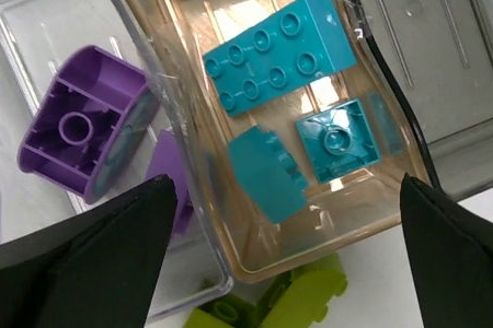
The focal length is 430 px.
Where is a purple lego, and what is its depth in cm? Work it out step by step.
Position in the image: (99, 106)
Edges: (58, 184), (122, 61)
Size in pixels = sqrt((122 - 58)^2 + (184 - 61)^2) = 139 px
True size: about 5.9 cm
Depth = focal length * true size / size in pixels = 430 * 5.9 / 139 = 18.3 cm
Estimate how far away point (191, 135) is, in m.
0.171
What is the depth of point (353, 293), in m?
0.232
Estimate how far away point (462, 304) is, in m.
0.092
